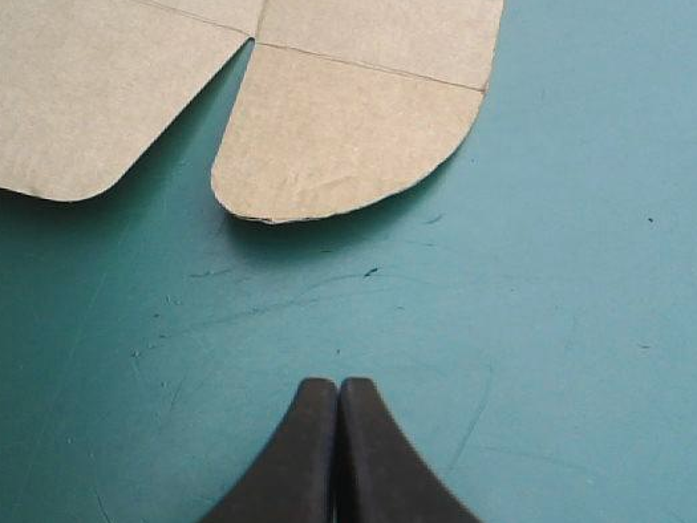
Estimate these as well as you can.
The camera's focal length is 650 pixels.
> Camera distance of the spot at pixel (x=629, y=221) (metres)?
0.254 metres
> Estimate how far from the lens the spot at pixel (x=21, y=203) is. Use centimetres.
24.1 centimetres
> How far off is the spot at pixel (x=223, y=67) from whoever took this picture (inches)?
10.4 inches
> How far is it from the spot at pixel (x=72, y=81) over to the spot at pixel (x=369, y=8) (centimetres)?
12.4 centimetres
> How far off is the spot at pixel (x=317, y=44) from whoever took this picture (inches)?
10.6 inches
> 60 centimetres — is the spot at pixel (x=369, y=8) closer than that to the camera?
yep
